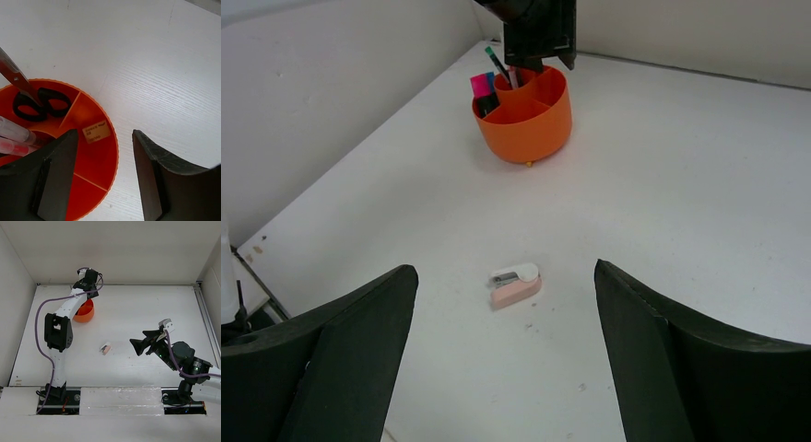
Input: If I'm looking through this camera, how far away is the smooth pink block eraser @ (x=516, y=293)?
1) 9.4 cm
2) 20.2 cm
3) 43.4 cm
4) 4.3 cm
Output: 3
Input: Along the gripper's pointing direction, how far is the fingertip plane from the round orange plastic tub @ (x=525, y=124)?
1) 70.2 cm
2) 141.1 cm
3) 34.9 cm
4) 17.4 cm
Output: 3
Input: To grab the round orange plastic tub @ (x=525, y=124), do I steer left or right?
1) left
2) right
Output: 2
